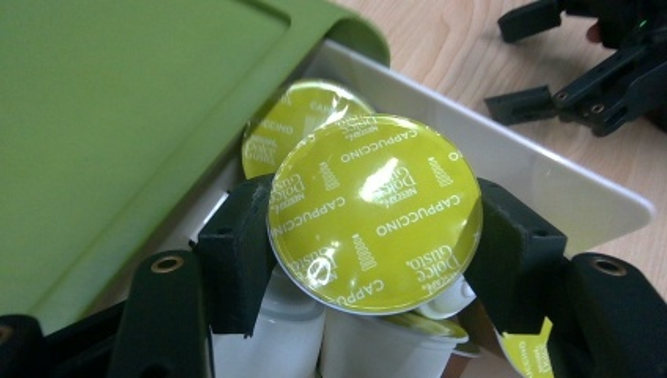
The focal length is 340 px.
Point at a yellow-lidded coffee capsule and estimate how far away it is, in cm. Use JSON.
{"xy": [373, 221], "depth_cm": 7.3}
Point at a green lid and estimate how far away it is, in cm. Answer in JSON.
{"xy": [137, 82], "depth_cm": 9.5}
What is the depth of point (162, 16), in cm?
10.6
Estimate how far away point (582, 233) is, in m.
0.126
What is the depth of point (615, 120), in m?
0.187
